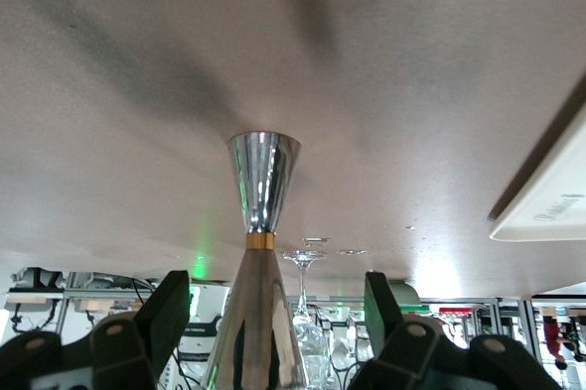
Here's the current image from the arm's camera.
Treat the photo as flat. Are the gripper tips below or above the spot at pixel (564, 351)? Above.
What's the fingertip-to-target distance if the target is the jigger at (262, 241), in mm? Approx. 33 millimetres.
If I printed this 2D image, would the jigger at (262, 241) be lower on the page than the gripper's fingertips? No.
